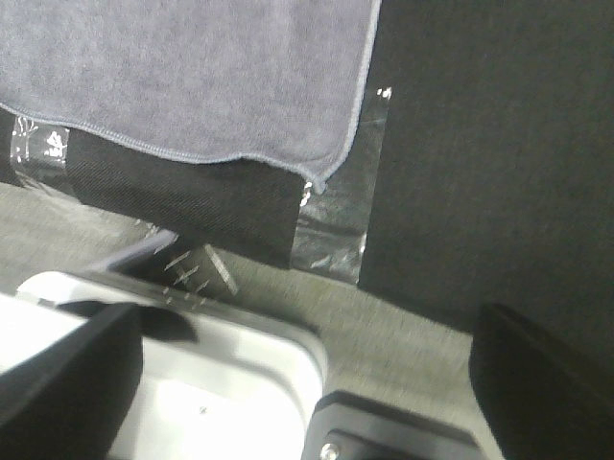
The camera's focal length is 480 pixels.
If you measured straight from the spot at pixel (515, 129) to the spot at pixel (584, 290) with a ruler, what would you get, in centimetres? 10.3 cm
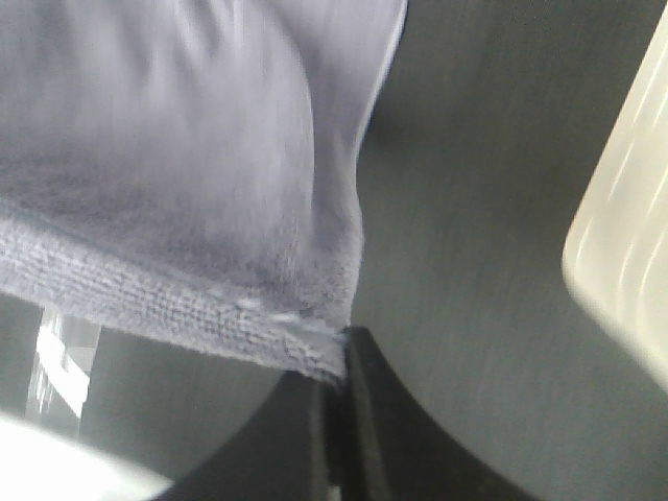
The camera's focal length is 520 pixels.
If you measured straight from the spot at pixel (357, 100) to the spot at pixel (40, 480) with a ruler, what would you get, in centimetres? 35.7 cm
